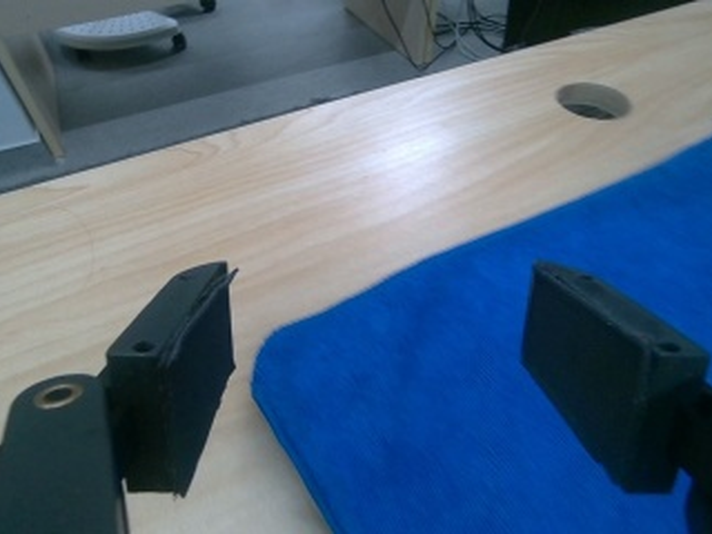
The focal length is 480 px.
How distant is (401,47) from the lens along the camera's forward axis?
1.651 m

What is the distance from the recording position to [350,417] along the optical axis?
7.23 inches

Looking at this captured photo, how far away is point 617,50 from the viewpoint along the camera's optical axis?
0.396 meters

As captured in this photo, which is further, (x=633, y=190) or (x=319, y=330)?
(x=633, y=190)

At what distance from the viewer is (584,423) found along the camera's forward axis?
0.086 metres

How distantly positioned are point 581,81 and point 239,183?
0.862 ft

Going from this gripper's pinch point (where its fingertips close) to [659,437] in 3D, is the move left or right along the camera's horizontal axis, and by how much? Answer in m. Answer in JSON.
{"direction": "right", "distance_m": 0.041}

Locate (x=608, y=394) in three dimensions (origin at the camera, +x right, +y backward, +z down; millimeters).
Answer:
(40, -79, 20)

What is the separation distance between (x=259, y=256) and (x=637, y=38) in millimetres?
374

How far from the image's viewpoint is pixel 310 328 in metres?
0.206

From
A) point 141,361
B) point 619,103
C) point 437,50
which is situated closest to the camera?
point 141,361

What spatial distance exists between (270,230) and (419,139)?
0.120 m

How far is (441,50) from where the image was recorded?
163.7cm

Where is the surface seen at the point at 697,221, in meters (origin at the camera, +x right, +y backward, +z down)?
(0.177, -0.260, -0.024)

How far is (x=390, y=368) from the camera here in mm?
197

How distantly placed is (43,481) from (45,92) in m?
1.593

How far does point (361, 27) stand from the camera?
178.7 cm

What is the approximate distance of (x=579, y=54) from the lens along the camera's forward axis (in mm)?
391

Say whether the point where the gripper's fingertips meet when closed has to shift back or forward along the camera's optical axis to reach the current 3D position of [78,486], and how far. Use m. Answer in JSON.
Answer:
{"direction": "back", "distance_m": 0.065}

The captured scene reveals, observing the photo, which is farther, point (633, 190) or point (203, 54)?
point (203, 54)

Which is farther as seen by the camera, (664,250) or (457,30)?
(457,30)

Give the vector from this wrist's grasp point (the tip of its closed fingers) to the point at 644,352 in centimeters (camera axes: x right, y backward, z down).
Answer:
(3.8, 4.3, 0.5)

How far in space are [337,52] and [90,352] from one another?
64.53 inches

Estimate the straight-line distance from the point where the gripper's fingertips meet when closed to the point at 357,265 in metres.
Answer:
0.127

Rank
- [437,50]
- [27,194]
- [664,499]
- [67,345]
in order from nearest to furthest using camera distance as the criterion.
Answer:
1. [664,499]
2. [67,345]
3. [27,194]
4. [437,50]

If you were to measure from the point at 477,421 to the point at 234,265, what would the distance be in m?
0.133

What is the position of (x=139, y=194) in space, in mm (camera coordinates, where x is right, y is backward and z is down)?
(-127, -275, -42)
